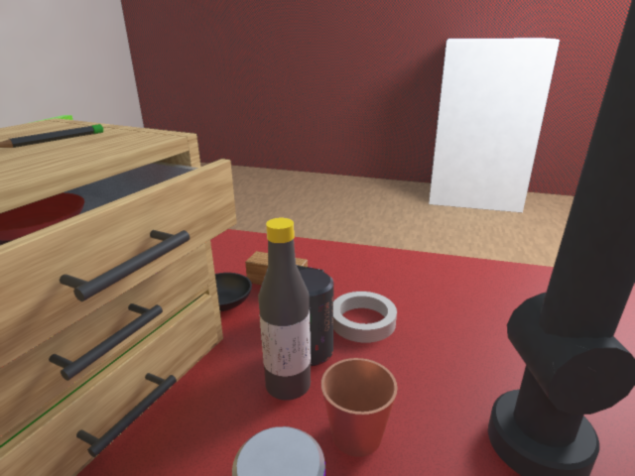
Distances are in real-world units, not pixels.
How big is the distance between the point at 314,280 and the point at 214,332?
0.546 ft

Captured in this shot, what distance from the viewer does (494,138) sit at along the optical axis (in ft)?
8.444

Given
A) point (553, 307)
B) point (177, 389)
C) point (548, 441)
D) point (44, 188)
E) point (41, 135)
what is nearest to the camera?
point (44, 188)

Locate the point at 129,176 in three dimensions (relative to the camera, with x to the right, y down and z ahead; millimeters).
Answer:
(-241, -80, 553)

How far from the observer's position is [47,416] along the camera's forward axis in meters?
0.406

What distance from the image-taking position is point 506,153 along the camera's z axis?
2590mm

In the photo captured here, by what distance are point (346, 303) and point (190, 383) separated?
0.269m

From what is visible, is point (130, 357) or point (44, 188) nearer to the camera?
point (44, 188)

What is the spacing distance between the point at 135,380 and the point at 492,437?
1.326 ft

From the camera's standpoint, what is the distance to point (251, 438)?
36.4 cm

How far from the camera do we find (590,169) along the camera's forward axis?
343 mm

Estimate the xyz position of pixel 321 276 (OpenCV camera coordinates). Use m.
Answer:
(0.006, 0.051, 0.580)

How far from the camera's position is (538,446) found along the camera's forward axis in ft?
1.443

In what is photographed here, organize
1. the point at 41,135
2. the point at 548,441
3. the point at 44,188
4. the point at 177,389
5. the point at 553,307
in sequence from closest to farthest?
the point at 44,188 → the point at 553,307 → the point at 548,441 → the point at 41,135 → the point at 177,389

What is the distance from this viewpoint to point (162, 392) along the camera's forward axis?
481mm

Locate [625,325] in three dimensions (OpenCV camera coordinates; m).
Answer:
(0.481, 0.137, 0.673)

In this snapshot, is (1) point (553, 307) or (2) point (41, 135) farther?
(2) point (41, 135)

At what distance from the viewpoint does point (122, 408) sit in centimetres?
47.9

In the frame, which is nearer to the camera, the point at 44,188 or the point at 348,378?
the point at 44,188

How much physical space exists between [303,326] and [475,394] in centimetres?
24.2

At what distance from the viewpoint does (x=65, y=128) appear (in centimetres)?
56.1

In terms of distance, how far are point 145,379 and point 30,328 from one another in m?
0.218

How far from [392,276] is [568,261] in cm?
45.3
